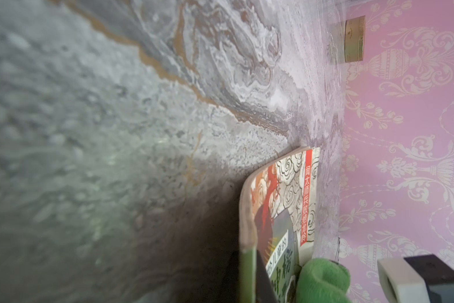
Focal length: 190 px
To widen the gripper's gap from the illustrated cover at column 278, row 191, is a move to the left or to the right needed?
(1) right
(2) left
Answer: (2) left
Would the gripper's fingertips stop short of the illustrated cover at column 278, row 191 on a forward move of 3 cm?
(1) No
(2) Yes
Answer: (2) Yes
